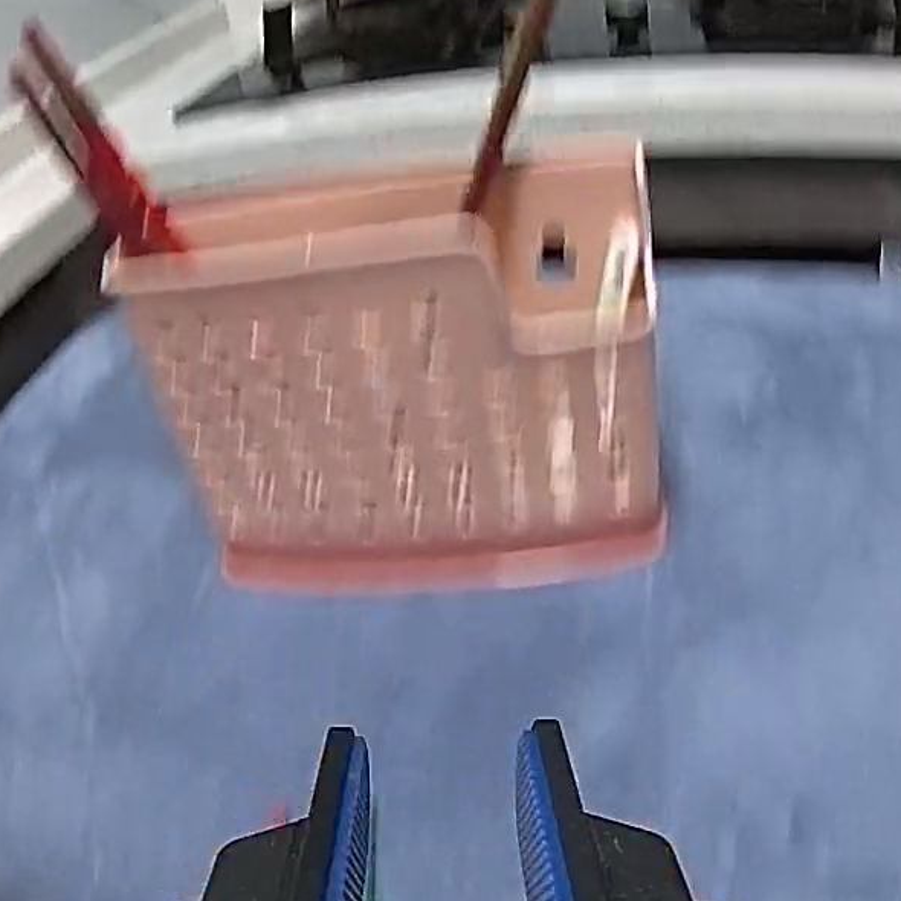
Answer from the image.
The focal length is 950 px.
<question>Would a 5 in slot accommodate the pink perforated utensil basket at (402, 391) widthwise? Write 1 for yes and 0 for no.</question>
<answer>0</answer>
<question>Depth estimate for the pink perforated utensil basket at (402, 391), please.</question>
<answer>Close to 31.8 cm.</answer>
